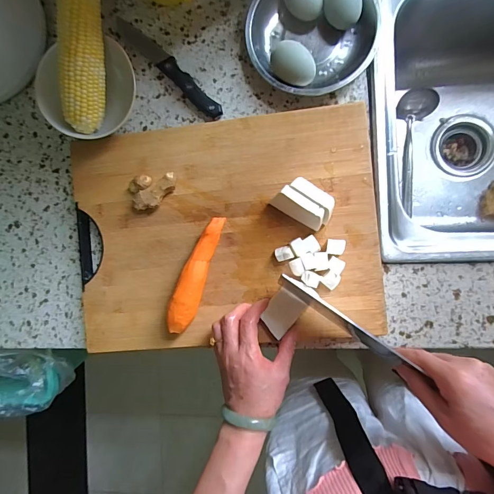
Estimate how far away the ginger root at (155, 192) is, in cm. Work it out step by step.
Edge pixels: (128, 188), (175, 188)
True span across the line of sight ≈ 6.2 cm
Span in the image = 175 − 128 = 47 px
Focal length ≈ 350 px
Distance from the camera = focal length × true span ÷ span in the image = 350 × 6.2 ÷ 47 = 46.2 cm
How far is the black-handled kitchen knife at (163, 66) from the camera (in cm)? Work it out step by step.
Edge pixels: (115, 17), (221, 116)
True span across the line of sight ≈ 20.1 cm
Span in the image = √((221 − 115)² + (116 − 17)²) = 145 px
Distance from the camera = focal length × true span ÷ span in the image = 350 × 20.1 ÷ 145 = 48.5 cm
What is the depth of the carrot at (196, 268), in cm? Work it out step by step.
Edge pixels: (213, 217), (174, 334)
True span across the line of sight ≈ 15.6 cm
Span in the image = √((213 − 174)² + (334 − 217)²) = 123 px
Distance from the camera = focal length × true span ÷ span in the image = 350 × 15.6 ÷ 123 = 44.4 cm
